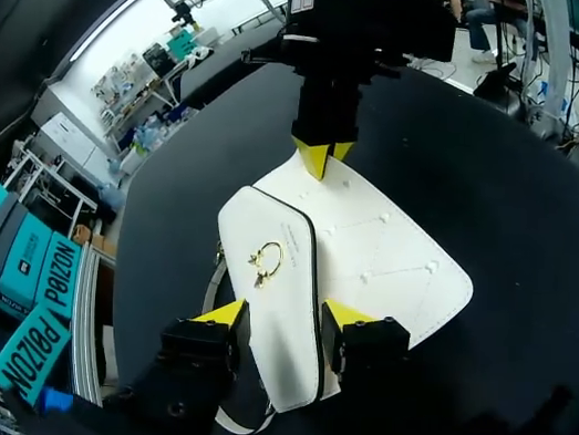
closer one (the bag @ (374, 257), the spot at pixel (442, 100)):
the bag @ (374, 257)
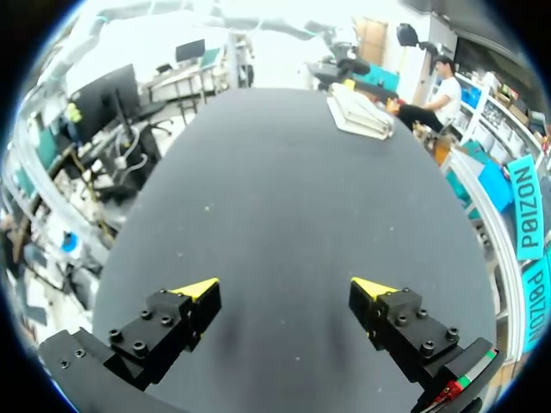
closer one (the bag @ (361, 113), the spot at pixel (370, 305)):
the spot at pixel (370, 305)
